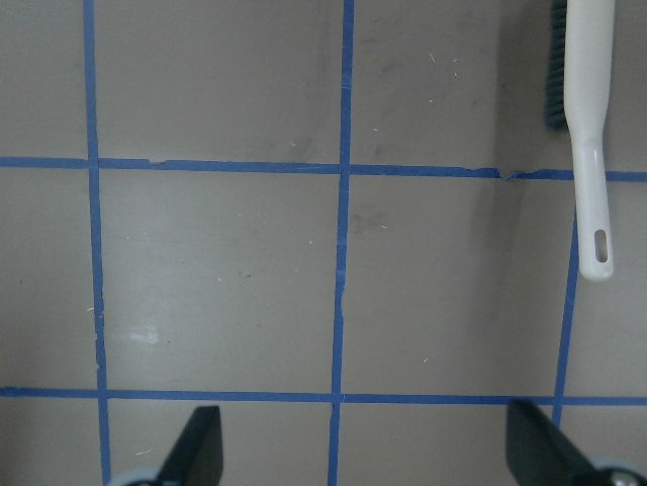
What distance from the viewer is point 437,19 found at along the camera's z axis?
0.44 m

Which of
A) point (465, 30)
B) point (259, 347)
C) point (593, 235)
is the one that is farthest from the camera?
point (259, 347)

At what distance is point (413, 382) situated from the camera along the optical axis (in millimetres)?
493

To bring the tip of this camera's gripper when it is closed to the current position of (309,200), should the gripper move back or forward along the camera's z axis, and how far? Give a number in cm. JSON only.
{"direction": "forward", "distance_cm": 30.1}

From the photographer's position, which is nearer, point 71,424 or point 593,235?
point 593,235

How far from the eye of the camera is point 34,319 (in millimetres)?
477

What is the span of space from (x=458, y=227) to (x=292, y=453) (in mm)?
296

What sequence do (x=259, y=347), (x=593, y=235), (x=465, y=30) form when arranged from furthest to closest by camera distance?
(x=259, y=347), (x=465, y=30), (x=593, y=235)

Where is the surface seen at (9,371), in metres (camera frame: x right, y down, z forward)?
(-0.327, 0.131, 0.485)

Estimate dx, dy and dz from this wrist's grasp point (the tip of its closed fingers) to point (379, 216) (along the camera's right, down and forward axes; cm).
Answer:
(4.2, -8.6, 30.5)

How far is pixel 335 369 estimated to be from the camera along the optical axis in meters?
0.49

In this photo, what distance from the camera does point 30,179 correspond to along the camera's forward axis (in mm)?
454

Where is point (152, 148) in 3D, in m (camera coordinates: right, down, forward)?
(-0.166, -0.093, 0.452)

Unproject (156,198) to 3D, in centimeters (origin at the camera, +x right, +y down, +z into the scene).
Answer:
(-16.5, -4.5, 45.9)

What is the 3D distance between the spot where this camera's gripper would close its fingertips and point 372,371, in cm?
34.0

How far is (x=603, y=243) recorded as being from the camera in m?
0.39

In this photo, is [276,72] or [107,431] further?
[107,431]

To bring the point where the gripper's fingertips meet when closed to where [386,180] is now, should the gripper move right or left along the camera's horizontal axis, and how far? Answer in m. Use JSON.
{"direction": "right", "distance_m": 0.049}

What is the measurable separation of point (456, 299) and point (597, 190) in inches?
6.44

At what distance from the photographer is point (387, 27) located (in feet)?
1.44

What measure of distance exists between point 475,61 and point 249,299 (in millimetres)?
318

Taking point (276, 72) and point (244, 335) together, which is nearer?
point (276, 72)

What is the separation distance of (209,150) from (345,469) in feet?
1.19

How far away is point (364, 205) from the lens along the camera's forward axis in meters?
0.46

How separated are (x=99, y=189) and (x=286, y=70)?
0.21 metres

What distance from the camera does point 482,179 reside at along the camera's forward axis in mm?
461

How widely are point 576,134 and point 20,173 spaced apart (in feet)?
1.69
